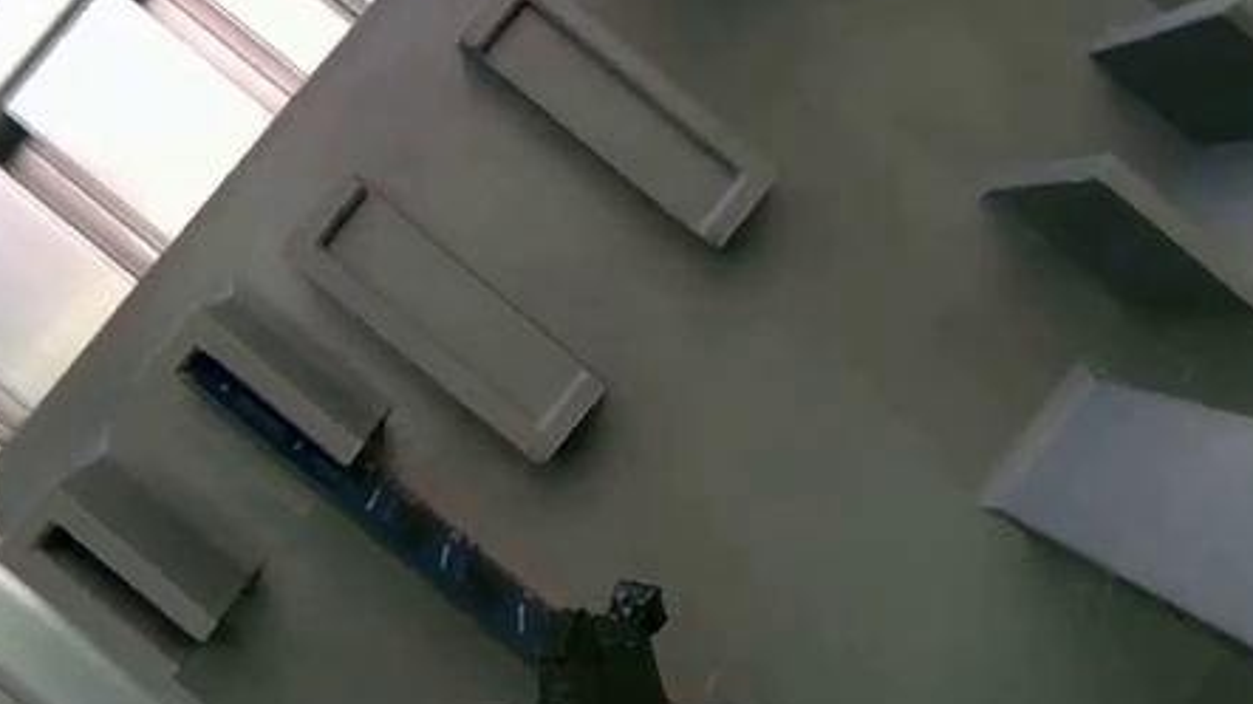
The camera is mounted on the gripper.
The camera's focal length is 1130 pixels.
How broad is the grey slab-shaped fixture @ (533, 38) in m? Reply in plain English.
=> 0.017m or so.
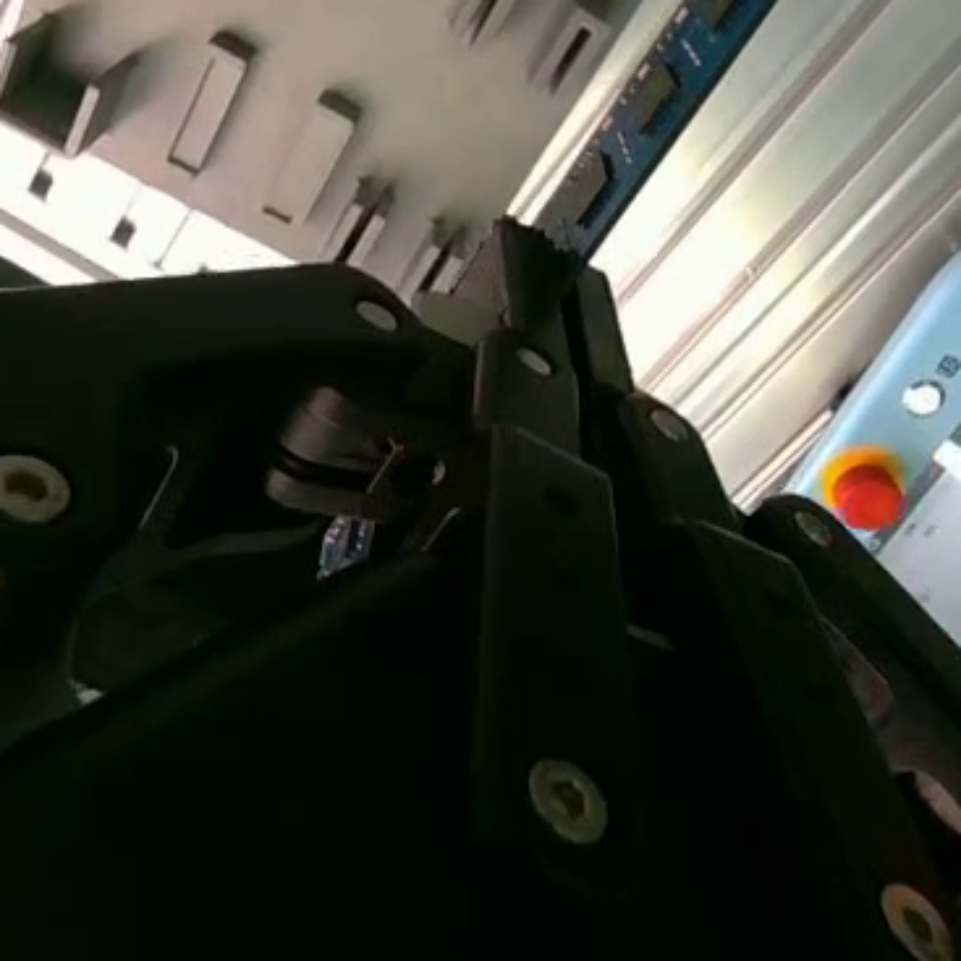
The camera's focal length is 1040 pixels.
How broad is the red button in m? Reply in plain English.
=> 0.030m or so.
